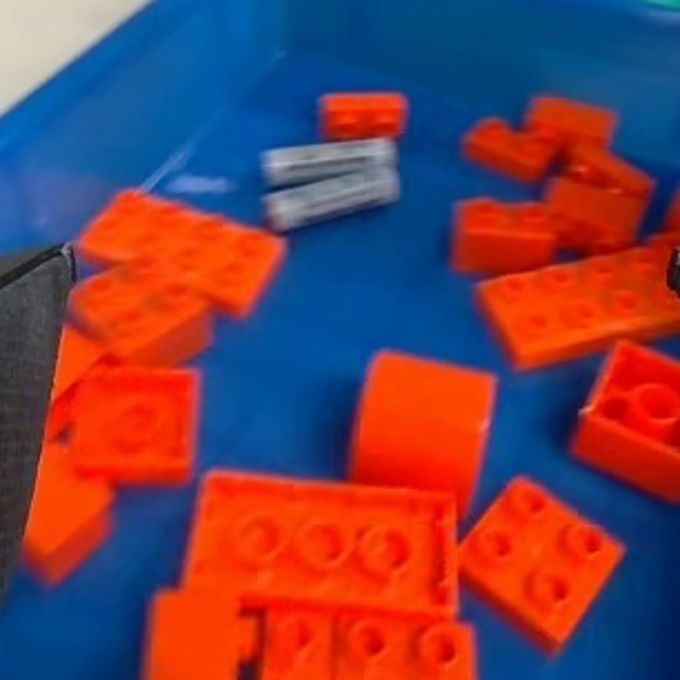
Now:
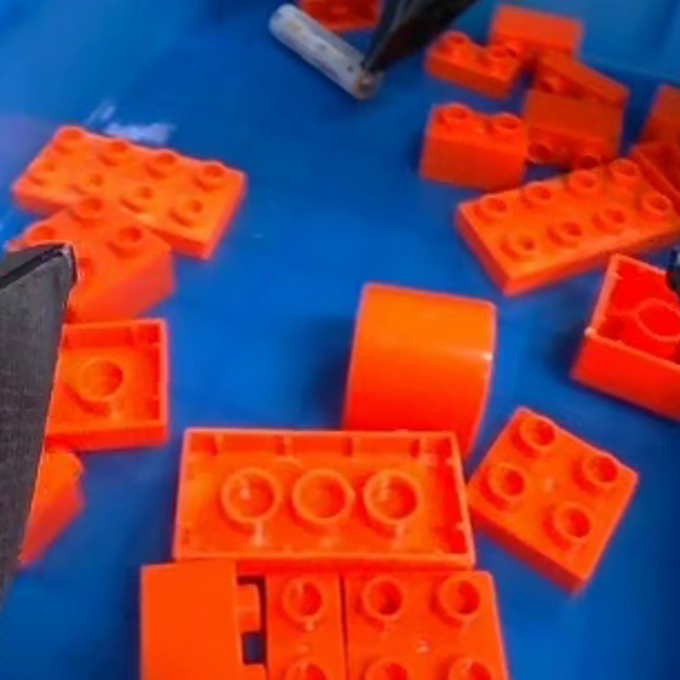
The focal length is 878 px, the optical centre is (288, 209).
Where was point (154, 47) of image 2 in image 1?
[214, 120]
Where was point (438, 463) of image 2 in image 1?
[432, 521]
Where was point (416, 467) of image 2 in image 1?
[412, 523]
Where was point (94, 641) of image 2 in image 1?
[108, 655]
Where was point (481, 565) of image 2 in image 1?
[463, 619]
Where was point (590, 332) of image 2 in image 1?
[588, 410]
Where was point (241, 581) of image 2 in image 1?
[242, 613]
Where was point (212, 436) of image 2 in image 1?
[229, 480]
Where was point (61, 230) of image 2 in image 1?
[115, 283]
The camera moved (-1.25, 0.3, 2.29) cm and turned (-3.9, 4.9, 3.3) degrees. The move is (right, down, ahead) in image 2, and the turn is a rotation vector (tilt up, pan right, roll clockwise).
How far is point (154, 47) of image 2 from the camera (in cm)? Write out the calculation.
Match in image 1: (214, 120)
Lens distortion: small
With the camera's turn undone = (214, 120) rotated by (3.9, -4.9, -3.3) degrees = (130, 64)
Disparity in x = 130 − 154 = -24 px
Pixels from centre = 130 − 288 = -158 px
Depth = (focal length × move right − pixels from centre × move ahead) / disparity = (878 × (-1.25) − (-158) × 2.29) / (-24) = (-1097.5 − (-361.82)) / (-24) = -735.68 / (-24) = 30.7 cm
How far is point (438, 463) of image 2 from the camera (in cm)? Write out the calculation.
Match in image 1: (432, 521)
Lens distortion: small
With the camera's turn undone = (432, 521) rotated by (3.9, -4.9, -3.3) degrees = (369, 446)
Disparity in x = 369 − 438 = -69 px
Pixels from centre = 369 − 288 = 81 px
Depth = (focal length × move right − pixels from centre × move ahead) / disparity = (878 × (-1.25) − 81 × 2.29) / (-69) = (-1097.5 − 185.49) / (-69) = -1282.99 / (-69) = 18.6 cm
